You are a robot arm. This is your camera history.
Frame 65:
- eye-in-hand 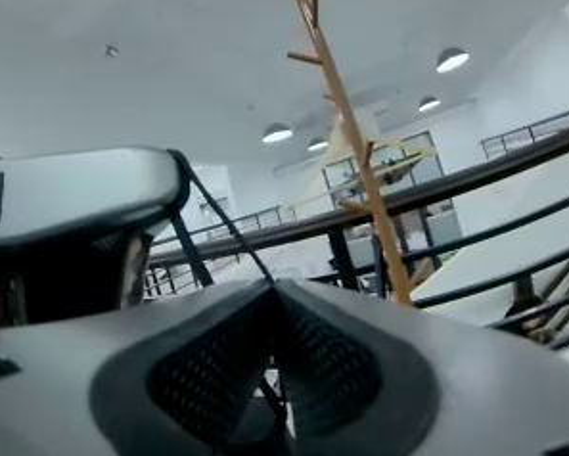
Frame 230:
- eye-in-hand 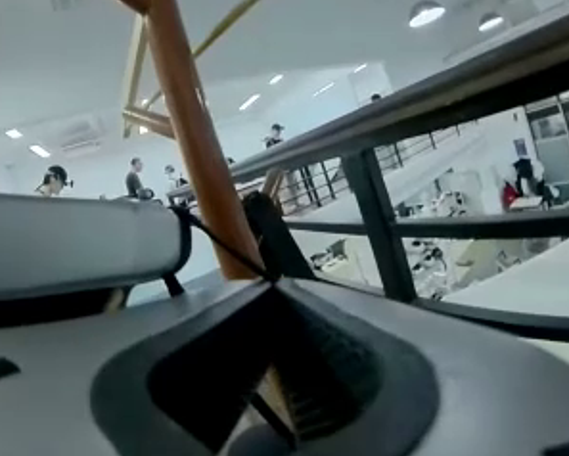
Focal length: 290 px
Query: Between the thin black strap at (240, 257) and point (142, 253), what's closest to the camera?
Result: Measured from the camera, the closer of the thin black strap at (240, 257) and point (142, 253) is point (142, 253).
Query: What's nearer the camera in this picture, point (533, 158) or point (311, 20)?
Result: Between point (311, 20) and point (533, 158), the nearer to the camera turns out to be point (311, 20).
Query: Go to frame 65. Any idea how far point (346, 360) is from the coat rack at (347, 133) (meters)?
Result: A string stretched from point (346, 360) to the coat rack at (347, 133) would measure 0.63 metres.
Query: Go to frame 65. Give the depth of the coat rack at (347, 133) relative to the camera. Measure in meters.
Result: Along the camera's viewing axis, the coat rack at (347, 133) is 0.65 metres out.
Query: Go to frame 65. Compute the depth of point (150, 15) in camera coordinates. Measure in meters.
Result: Measured from the camera, point (150, 15) is 2.40 metres away.
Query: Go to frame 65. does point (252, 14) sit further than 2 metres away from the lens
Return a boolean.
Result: true
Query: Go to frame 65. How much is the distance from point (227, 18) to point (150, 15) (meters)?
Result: The straight-line distance between point (227, 18) and point (150, 15) is 0.96 metres.
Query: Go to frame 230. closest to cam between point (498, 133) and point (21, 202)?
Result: Looking at point (498, 133) and point (21, 202), the camera sits closer to point (21, 202).
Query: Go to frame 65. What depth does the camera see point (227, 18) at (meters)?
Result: Relative to the camera, point (227, 18) sits at a depth of 2.84 metres.
